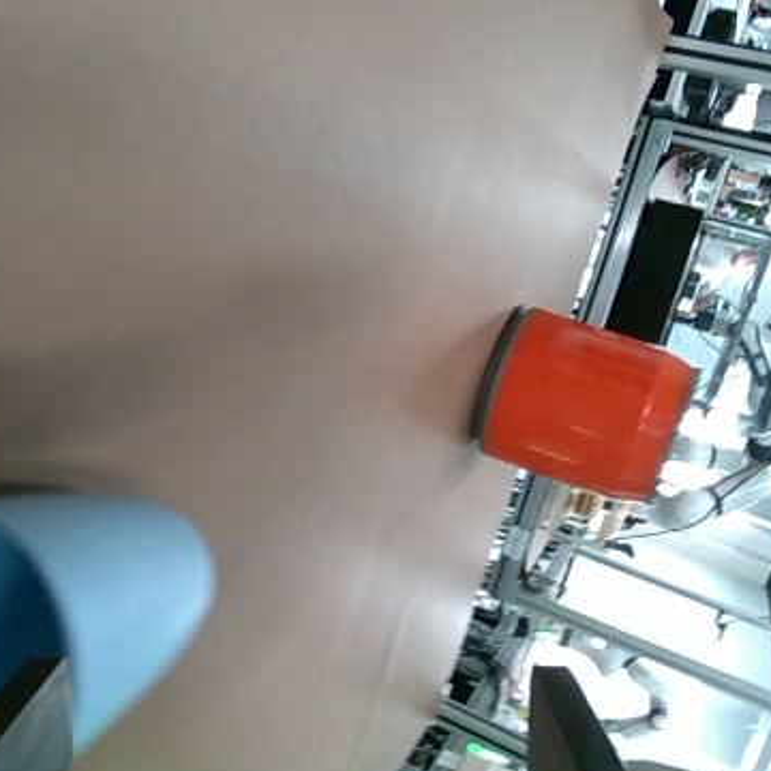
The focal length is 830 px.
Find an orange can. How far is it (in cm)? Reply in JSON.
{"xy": [583, 403], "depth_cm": 86.4}
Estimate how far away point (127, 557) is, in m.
0.265
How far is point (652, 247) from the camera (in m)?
1.948
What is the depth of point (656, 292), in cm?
197.0
